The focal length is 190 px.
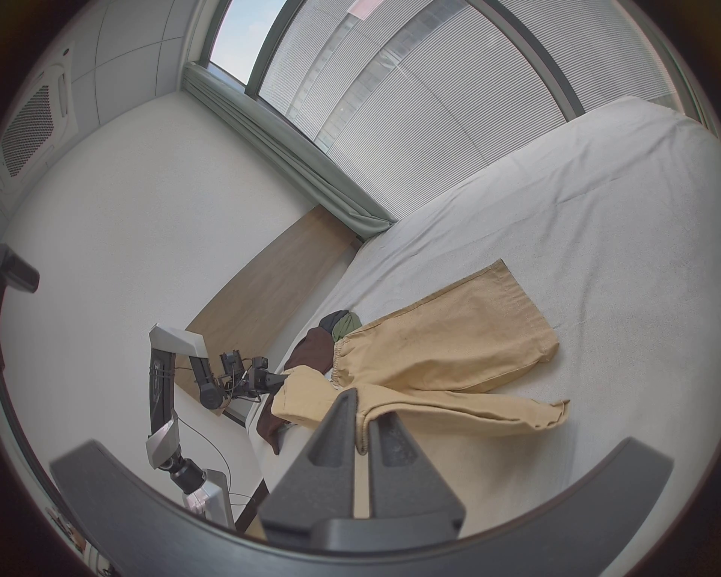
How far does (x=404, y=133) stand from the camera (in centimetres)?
92.8

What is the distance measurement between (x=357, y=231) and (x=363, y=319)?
36.55 inches

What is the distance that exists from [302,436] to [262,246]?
41.44 inches

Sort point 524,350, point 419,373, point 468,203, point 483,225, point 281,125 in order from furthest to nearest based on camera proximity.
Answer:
point 281,125 → point 468,203 → point 483,225 → point 419,373 → point 524,350

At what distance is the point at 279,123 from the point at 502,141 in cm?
137.1

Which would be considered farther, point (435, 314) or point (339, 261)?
point (339, 261)

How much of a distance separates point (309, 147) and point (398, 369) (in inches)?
54.95

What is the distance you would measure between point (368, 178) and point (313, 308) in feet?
3.15

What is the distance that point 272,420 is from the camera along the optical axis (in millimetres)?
466

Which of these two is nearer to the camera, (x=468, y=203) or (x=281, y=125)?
(x=468, y=203)

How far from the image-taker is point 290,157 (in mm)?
1138

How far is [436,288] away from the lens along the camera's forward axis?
45.2 cm

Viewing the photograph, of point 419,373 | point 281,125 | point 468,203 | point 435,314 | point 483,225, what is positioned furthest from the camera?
point 281,125

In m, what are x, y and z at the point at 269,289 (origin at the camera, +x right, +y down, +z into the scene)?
(-0.508, -0.004, 1.049)

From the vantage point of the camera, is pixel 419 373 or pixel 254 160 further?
pixel 254 160

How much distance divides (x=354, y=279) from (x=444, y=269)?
569 mm

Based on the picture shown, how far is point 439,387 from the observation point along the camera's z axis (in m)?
0.25

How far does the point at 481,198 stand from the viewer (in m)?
0.59

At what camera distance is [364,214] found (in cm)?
131.0

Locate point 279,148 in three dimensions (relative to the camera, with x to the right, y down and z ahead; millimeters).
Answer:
(-552, -981, 1110)

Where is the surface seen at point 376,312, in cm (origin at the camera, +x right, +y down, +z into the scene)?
(5.3, 7.0, 59.1)

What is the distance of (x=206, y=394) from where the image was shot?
14.75 inches

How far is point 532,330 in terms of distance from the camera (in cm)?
19.7
